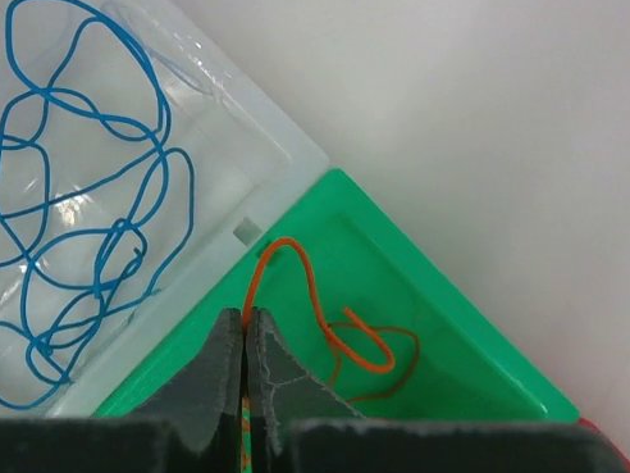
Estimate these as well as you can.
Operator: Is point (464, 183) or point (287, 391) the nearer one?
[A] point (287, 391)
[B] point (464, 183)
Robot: [A] point (287, 391)
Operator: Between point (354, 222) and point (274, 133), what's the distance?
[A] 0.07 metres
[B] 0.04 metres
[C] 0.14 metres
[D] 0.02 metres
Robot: [B] 0.04 metres
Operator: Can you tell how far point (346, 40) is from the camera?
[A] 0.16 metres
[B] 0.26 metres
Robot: [B] 0.26 metres
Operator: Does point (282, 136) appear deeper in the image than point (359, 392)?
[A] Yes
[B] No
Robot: [B] No
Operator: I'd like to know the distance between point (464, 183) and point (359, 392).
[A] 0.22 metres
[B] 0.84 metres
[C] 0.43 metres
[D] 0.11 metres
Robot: [D] 0.11 metres
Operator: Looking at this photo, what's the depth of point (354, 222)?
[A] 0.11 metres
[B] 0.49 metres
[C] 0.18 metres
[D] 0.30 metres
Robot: [C] 0.18 metres
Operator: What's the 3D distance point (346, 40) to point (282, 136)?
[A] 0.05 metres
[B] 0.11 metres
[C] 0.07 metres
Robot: [B] 0.11 metres
